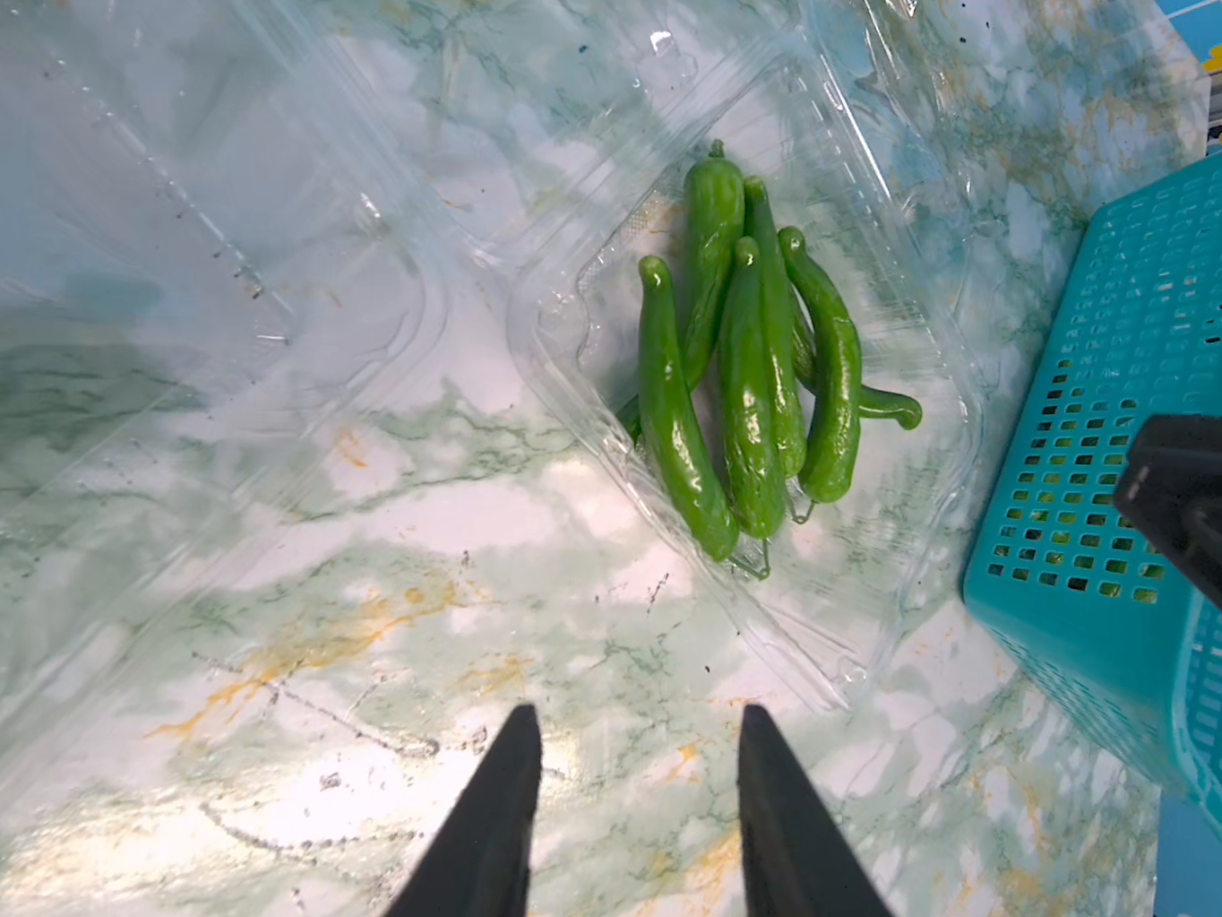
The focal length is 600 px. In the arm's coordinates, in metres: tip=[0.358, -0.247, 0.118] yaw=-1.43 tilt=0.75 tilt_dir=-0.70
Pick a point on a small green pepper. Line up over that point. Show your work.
Small green pepper: pixel (834, 439)
Spot straight below the gripper: (431, 581)
Gap right in the image ≈ 0.138 m
Gap up in the image ≈ 0.036 m
Image right, in the arm's axes = (cos(yaw), sin(yaw)) = (cos(-1.43), sin(-1.43)) = (0.140, -0.990)
Image up, in the arm's axes = (-sin(yaw), cos(yaw)) = (0.990, 0.140)
Move = gap right × image right + gap up × image up = 0.138 × (0.140, -0.990) + 0.036 × (0.990, 0.140) = (0.055, -0.132) m
Target = tip + move = (0.358, -0.247) + (0.055, -0.132) = (0.413, -0.379) m
Distance to move = √(0.055² + (-0.132)²) = 0.143 m
Lined up before moving (within 0.02 m)? 0.143 ≥ 0.02, so no
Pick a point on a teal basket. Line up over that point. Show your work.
Teal basket: pixel (1210, 312)
Spot straight below the gripper: (431, 581)
Gap right in the image ≈ 0.345 m
Gap up in the image ≈ 0.087 m
Image right, in the arm's axes = (cos(yaw), sin(yaw)) = (cos(-1.43), sin(-1.43)) = (0.140, -0.990)
Image up, in the arm's axes = (-sin(yaw), cos(yaw)) = (0.990, 0.140)
Move = gap right × image right + gap up × image up = 0.345 × (0.140, -0.990) + 0.087 × (0.990, 0.140) = (0.134, -0.329) m
Target = tip + move = (0.358, -0.247) + (0.134, -0.329) = (0.492, -0.576) m
Distance to move = √(0.134² + (-0.329)²) = 0.355 m
Lined up before moving (within 0.02 m)? 0.355 ≥ 0.02, so no
